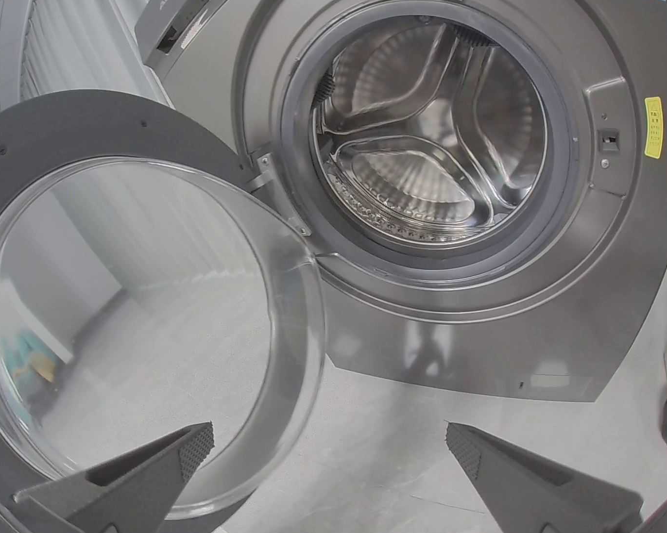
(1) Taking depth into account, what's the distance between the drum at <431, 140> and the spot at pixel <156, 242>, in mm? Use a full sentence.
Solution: Measured in 3D, the distance from the drum at <431, 140> to the spot at pixel <156, 242> is 1938 mm.
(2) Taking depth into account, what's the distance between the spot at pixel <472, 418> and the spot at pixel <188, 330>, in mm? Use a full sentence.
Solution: Measured in 3D, the distance from the spot at pixel <472, 418> to the spot at pixel <188, 330> is 1312 mm.
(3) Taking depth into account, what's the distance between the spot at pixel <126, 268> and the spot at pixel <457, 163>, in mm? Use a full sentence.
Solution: Measured in 3D, the distance from the spot at pixel <126, 268> to the spot at pixel <457, 163> is 3100 mm.
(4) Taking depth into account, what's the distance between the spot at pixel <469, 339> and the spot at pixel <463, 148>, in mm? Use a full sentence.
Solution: Measured in 3D, the distance from the spot at pixel <469, 339> to the spot at pixel <463, 148> is 359 mm.
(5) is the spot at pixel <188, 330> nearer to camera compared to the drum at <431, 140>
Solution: no
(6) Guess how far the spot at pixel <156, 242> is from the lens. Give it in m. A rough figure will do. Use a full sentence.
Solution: The depth of the spot at pixel <156, 242> is 1.67 m.
